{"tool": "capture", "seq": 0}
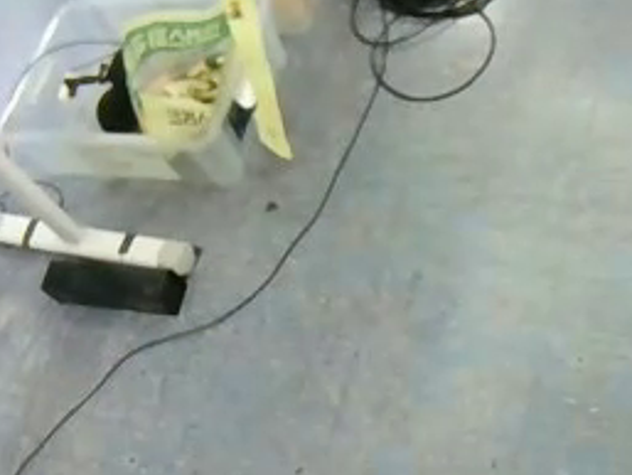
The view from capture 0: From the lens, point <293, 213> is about 1.63 m away.
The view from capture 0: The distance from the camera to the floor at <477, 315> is 1.40 m.
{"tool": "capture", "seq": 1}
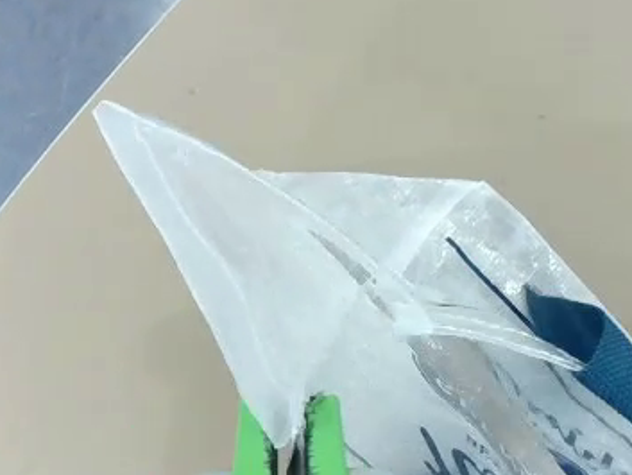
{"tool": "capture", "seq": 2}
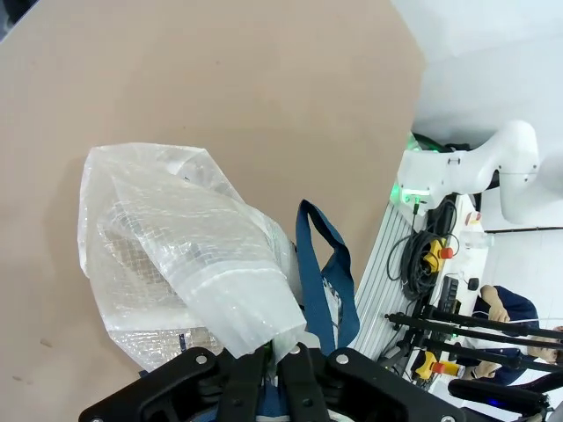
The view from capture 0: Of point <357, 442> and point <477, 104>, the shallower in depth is point <357, 442>.
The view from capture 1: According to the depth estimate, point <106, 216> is 0.38 m from the camera.
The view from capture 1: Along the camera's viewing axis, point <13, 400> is 0.39 m out.
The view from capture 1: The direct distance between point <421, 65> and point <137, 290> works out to 0.21 m.
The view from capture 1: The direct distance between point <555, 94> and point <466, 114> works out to 0.05 m.
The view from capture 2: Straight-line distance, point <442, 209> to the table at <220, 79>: 0.80 m.
